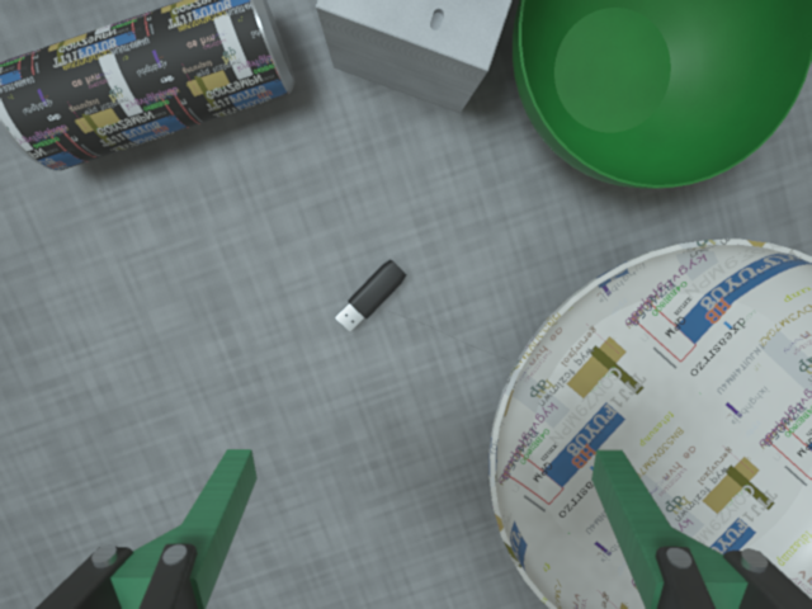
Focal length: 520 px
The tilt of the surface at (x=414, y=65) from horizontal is 90°.
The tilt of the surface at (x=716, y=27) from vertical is 46°.
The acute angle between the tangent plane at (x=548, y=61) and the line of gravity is 55°.
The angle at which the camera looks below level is 82°.
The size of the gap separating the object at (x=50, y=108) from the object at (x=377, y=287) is 10 centimetres.
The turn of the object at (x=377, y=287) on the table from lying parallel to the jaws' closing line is 45°.
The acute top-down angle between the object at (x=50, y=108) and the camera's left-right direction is 18°.
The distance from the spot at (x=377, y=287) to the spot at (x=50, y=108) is 18 centimetres.
